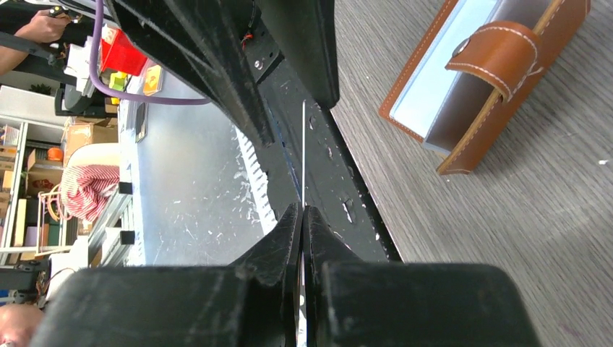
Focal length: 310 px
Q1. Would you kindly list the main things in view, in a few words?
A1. Dark gripper fingers, brown-strapped item, purple cable, shelves, boxes

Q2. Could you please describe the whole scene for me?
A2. Dark gripper parts reach in from the top and bottom of the view, above a grey wood-grain surface. An item with brown, stitched leather-like edges and a strap rests on that surface at the right. On the left, a purple cable curves past a cluttered background with shelves, boxes and a red and white striped cloth.

Q3. Where along the depth axis is the spot at pixel (x=308, y=230), counting from the camera? Use cm.
A3. 10.5 cm.

Q4. How far away from the viewer does the spot at pixel (x=401, y=200) sit? Use cm.
A4. 23.4 cm.

Q5. distance camera the spot at pixel (x=254, y=153)
Use cm.
A5. 37.0 cm.

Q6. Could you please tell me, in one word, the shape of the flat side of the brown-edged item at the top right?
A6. Rectangular

Q7. Where along the depth axis is the spot seen at (x=303, y=155), counting from the camera? Use cm.
A7. 31.2 cm.

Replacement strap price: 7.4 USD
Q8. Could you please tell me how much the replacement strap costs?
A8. The replacement strap costs 7.4 USD.

